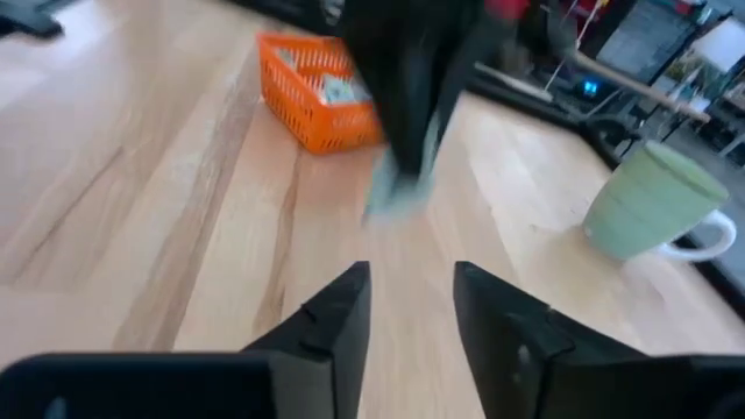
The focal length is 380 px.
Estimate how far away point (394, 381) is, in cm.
20.4
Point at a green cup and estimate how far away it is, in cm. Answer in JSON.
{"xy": [660, 196], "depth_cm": 34.0}
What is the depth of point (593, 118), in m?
0.67
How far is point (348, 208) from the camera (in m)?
0.29
